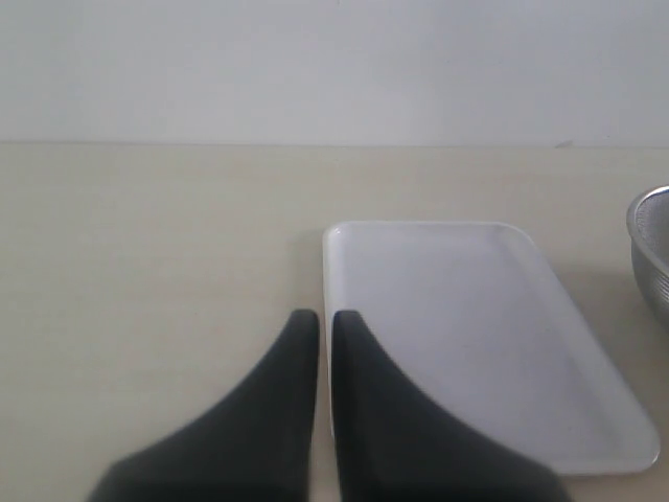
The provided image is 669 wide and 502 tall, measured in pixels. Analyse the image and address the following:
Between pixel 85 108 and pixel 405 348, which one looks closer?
pixel 405 348

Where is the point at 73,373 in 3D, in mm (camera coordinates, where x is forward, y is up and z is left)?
(339, -95, 169)

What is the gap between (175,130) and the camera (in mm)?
619

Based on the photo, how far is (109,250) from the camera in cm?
44.7

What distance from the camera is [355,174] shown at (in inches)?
23.22

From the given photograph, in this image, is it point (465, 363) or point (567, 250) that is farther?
point (567, 250)

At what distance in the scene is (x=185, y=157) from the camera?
23.89 inches

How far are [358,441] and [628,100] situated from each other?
0.712 meters

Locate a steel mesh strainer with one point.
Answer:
(653, 252)

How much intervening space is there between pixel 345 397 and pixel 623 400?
0.328m

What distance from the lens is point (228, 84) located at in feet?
1.944

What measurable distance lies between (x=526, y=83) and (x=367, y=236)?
305mm

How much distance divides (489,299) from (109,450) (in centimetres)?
28.7

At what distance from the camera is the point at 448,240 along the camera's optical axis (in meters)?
0.480

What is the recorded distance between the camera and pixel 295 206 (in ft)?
1.714

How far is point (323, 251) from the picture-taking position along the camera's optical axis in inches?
18.04

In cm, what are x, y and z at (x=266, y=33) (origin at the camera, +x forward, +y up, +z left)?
(56.4, 21.1, 7.3)
